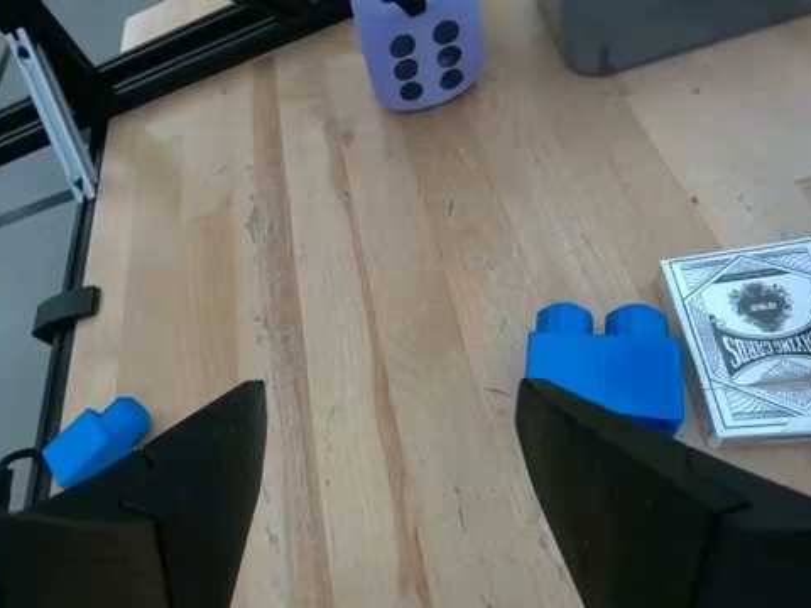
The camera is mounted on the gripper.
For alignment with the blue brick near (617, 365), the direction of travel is right.
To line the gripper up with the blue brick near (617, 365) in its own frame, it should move 0.11 m right and 0.05 m down.
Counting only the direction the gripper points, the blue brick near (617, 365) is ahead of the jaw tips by 0.12 m.
